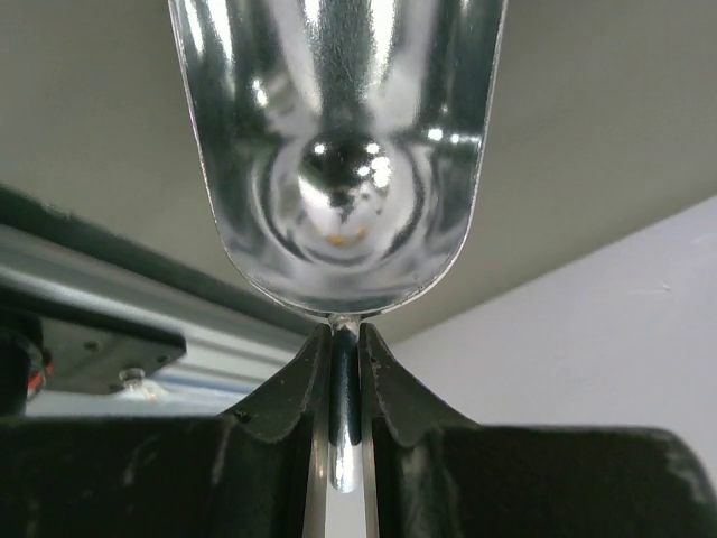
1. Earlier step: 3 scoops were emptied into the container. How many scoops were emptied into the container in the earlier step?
3 scoops
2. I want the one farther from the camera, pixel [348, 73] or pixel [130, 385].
pixel [130, 385]
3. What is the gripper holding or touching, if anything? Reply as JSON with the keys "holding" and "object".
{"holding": true, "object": "shiny metal scoop"}
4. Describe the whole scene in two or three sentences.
A shiny metal scoop is gripped by its handle between two black fingers at the bottom of the view. Behind it are a plain grey surface and a white area on the right. On the left, out of focus, are a silvery metal bar and a dark plate with a bolt in it.
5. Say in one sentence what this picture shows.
A black two-fingered gripper holds a shiny metal scoop by its handle, with plain grey and white surfaces behind it.
